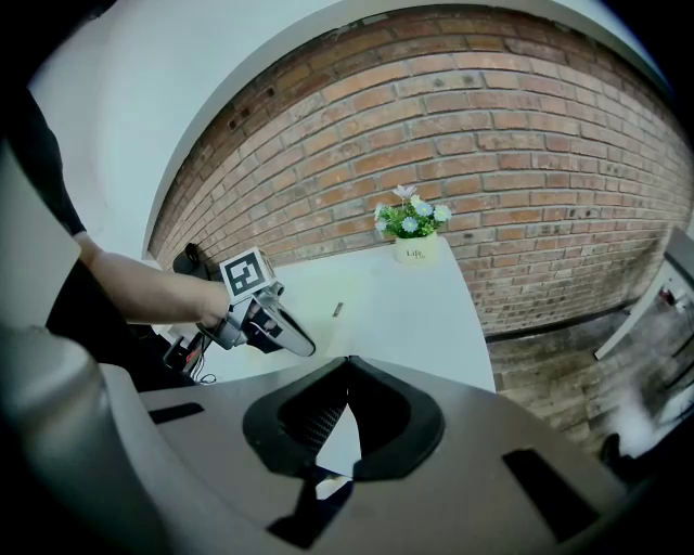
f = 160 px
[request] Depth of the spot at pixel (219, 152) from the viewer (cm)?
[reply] around 46.9cm
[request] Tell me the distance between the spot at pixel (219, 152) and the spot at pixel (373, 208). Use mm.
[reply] around 672mm
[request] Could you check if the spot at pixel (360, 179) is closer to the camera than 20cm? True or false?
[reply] false
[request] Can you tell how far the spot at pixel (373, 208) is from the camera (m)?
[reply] around 0.515m
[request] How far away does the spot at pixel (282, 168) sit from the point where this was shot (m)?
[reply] around 0.488m
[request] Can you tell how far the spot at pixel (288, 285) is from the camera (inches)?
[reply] around 24.2in
